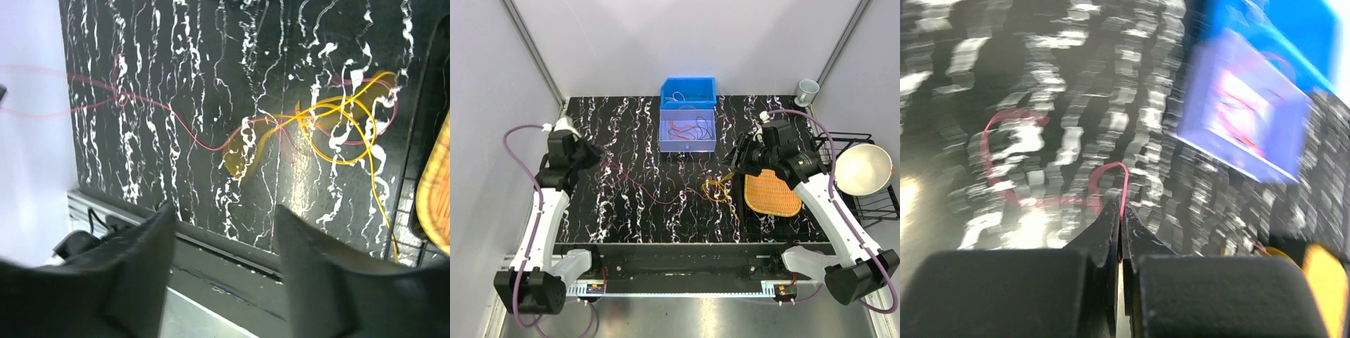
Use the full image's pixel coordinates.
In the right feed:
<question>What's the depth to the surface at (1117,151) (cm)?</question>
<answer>It's about 38.5 cm away.</answer>
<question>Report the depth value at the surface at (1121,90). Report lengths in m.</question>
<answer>That's 0.391 m.</answer>
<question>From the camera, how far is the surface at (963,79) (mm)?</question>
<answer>It's 293 mm away.</answer>
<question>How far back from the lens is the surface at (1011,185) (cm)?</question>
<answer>Its depth is about 31.5 cm.</answer>
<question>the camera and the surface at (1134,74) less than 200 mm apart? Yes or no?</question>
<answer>no</answer>
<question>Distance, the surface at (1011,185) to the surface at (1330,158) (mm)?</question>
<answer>750 mm</answer>
